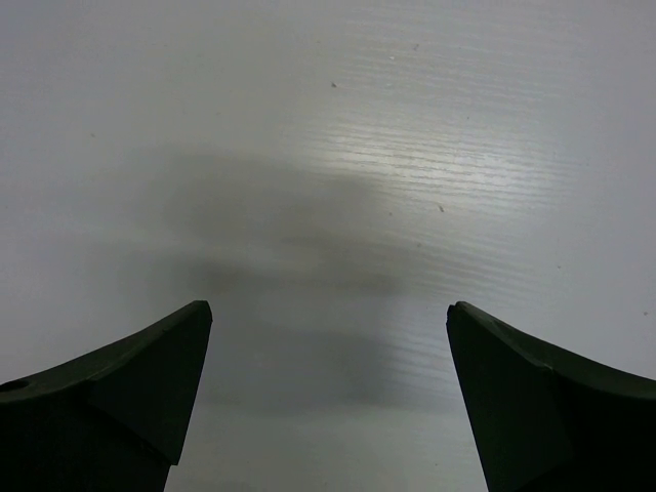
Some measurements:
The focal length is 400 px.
how far between pixel x=357, y=427 and pixel x=399, y=151
Give it in inches.

5.5

Work out how far pixel x=434, y=122 is from pixel x=475, y=70. Give it in inches.

1.1

Where along the depth axis is pixel x=399, y=151, counting from the camera (inches)?

7.4

Kindly provide the distance between pixel x=248, y=370 and pixel x=242, y=187. Give it in inches.

3.6

In this picture, how far from the camera is pixel x=475, y=70 (inches)?

7.1

